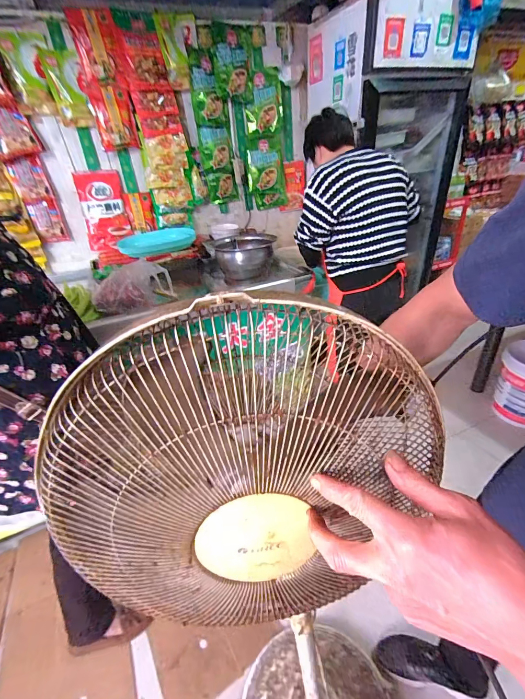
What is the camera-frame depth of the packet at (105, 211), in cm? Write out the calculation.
Edge pixels: (94, 171), (114, 249)
Actual span across the line of sight ≈ 38.7 cm
Apparent span = sqrt((114 - 94)^2 + (249 - 171)^2) = 81 px
Focal length ≈ 330 px
Depth = focal length * actual span / apparent span = 330 * 38.7 / 81 = 157.7 cm
